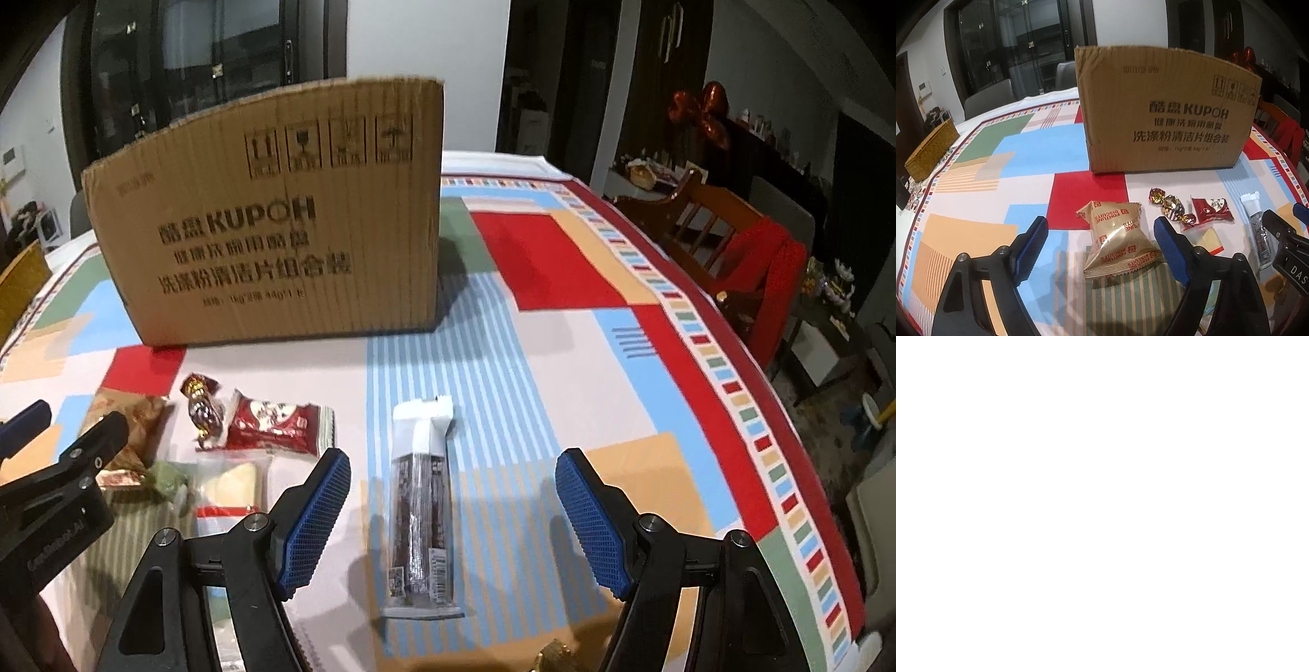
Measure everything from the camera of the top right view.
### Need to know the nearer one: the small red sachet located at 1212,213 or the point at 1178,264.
the point at 1178,264

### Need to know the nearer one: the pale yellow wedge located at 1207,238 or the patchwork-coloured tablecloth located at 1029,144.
the pale yellow wedge

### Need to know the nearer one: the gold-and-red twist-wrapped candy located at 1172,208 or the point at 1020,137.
the gold-and-red twist-wrapped candy located at 1172,208

